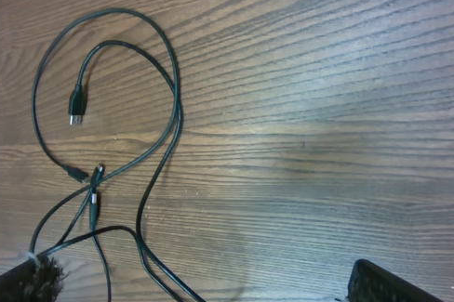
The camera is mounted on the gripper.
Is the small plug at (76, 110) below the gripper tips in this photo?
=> no
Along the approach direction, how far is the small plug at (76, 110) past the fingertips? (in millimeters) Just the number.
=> 273
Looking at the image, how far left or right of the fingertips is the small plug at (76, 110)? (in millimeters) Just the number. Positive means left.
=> 155
